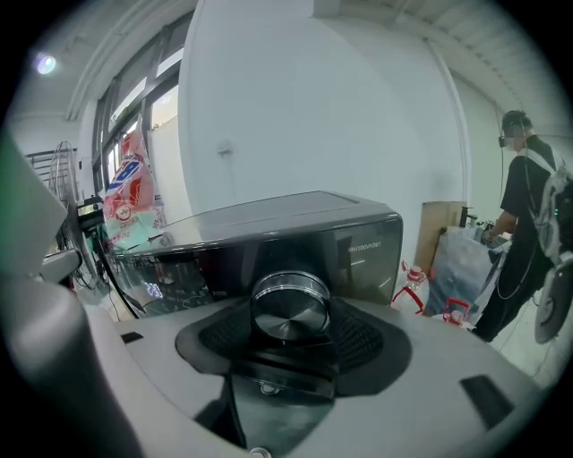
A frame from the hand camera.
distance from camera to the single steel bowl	no single steel bowl in this image
